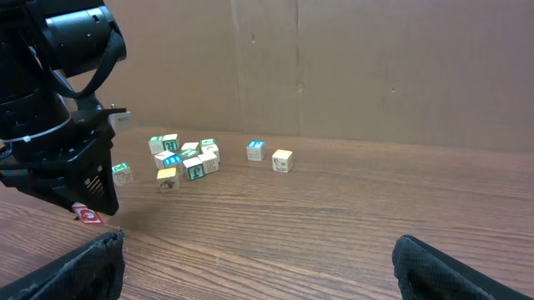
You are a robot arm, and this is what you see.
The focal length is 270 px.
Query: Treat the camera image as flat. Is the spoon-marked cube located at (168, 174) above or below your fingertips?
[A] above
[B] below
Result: [A] above
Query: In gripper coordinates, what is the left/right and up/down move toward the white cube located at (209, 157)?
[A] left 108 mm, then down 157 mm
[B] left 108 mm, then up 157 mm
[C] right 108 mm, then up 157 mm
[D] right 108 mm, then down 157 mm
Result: [A] left 108 mm, then down 157 mm
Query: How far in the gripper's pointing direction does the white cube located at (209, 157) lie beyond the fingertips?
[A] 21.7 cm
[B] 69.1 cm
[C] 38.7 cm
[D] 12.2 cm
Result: [C] 38.7 cm
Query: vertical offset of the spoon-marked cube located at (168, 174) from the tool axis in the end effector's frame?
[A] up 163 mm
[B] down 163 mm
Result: [B] down 163 mm
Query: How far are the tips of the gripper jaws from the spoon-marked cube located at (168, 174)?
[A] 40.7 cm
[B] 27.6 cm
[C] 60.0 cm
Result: [A] 40.7 cm
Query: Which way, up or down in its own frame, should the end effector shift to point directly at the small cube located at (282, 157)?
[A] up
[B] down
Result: [B] down
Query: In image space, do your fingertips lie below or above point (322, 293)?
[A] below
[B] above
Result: [B] above
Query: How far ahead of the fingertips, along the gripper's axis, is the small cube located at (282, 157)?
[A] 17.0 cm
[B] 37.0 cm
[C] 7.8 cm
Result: [B] 37.0 cm
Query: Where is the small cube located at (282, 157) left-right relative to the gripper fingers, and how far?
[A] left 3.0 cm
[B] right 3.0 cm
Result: [B] right 3.0 cm
